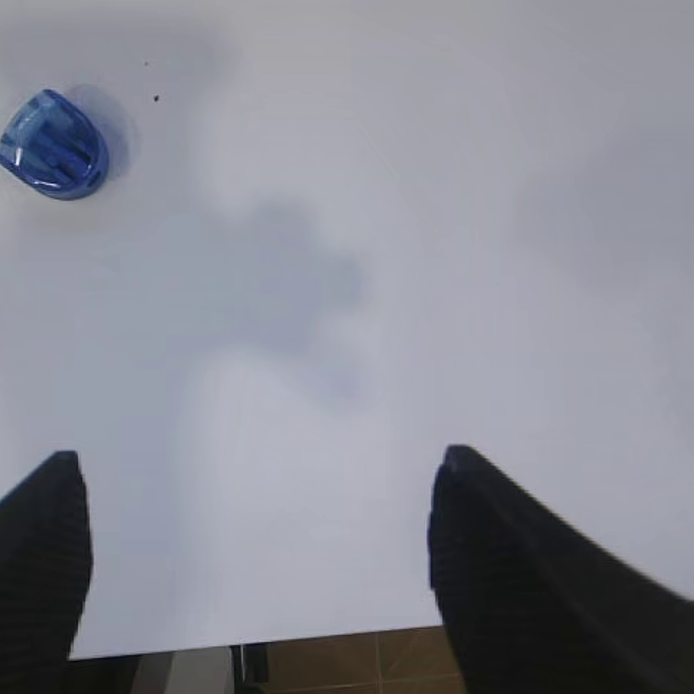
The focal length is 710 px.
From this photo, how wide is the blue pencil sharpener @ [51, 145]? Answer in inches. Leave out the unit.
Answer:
1.6
